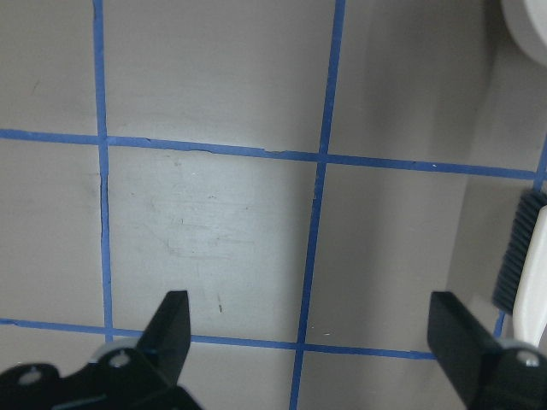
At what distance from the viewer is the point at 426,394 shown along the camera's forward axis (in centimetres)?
51.4

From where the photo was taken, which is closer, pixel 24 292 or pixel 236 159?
pixel 236 159

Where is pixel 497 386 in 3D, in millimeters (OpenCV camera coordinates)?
(47, 40, 87)

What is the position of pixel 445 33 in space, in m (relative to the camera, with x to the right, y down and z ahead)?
(0.164, -0.169, 0.396)

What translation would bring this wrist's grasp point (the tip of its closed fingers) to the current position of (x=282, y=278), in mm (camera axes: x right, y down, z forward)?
(-9, 50, 312)

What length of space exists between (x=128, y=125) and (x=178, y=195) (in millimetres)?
90

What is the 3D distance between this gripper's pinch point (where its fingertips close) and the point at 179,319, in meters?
0.054

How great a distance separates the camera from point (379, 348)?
1.627 ft

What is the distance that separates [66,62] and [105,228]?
0.180m

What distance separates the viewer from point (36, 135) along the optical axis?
1.402 feet

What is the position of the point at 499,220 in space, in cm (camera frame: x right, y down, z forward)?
(24.7, 1.9, 45.0)

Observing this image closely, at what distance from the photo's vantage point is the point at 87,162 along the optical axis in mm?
435

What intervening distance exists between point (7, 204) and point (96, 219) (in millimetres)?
101

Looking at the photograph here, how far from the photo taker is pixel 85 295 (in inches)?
18.88

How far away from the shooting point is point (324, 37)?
398mm

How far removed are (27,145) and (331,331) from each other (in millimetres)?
405

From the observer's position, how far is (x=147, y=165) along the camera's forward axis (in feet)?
1.428

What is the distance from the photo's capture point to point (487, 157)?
16.92 inches

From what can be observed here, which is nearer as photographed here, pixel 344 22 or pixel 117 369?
pixel 117 369

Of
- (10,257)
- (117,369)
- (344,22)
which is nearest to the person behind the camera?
(117,369)

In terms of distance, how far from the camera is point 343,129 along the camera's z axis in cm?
42.3

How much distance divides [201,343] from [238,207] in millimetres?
183

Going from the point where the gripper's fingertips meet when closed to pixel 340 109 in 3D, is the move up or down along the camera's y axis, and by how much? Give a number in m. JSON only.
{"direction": "up", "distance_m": 0.137}

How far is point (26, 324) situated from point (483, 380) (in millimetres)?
544

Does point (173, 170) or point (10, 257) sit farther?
point (10, 257)

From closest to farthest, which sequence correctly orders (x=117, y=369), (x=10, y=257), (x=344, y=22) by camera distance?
(x=117, y=369), (x=344, y=22), (x=10, y=257)

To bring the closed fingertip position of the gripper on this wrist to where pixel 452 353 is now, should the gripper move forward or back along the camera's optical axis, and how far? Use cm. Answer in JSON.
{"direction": "back", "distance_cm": 3.5}
